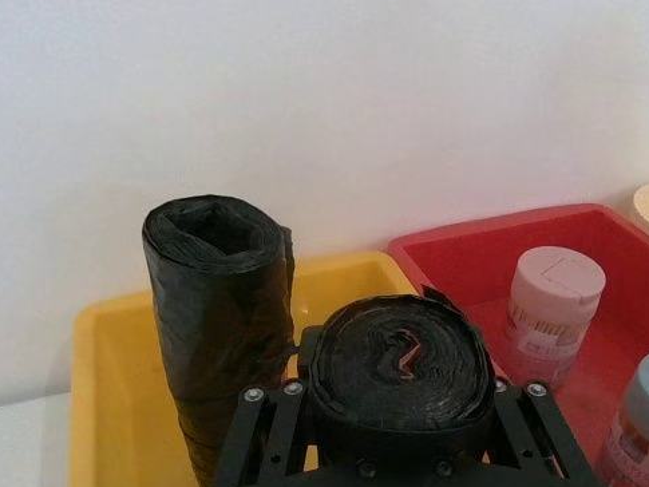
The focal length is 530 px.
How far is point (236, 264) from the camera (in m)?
0.175
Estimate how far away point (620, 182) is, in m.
0.429
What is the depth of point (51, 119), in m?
0.251
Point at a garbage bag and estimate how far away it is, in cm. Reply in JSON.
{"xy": [218, 256], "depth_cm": 17.7}
